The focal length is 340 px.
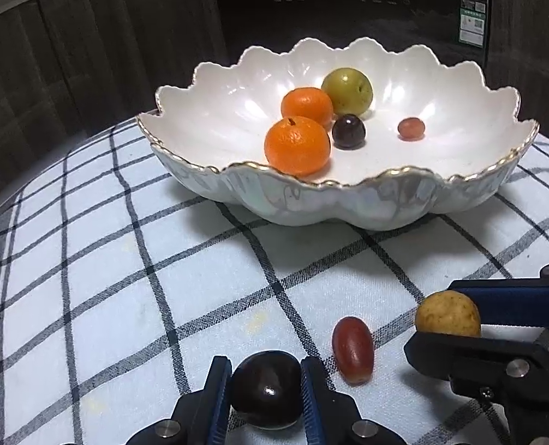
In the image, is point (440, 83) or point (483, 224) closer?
point (483, 224)

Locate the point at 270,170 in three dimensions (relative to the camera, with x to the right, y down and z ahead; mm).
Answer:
(-1, -21, 132)

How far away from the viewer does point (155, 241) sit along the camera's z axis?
21.1 centimetres

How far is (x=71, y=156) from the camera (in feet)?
1.164

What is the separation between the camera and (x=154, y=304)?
0.170m

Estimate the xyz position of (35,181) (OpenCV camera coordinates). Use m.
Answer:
(-0.281, -0.063, 0.325)

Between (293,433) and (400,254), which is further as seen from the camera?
(400,254)

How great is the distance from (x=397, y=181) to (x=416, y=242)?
0.077m

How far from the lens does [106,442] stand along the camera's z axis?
11.1 cm

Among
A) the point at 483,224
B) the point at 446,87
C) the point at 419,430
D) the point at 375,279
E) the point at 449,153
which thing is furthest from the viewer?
the point at 446,87

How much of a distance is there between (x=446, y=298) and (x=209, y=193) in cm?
13.2

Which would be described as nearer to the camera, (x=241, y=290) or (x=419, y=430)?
(x=419, y=430)

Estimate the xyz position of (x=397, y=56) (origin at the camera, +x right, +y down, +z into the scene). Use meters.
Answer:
(0.127, -0.179, 0.305)

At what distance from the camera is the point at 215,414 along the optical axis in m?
0.078

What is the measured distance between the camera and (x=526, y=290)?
0.093 m

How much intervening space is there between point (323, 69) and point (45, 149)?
0.519 m

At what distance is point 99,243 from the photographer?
0.709 ft

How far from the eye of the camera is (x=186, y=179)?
0.589ft

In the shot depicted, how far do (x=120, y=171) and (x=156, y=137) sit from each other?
114 millimetres

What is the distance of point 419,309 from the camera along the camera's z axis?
11.6cm

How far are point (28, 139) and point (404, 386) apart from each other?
0.667 meters

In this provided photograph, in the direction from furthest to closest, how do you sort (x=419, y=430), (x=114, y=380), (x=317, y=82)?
1. (x=317, y=82)
2. (x=114, y=380)
3. (x=419, y=430)

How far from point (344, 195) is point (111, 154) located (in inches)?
11.21
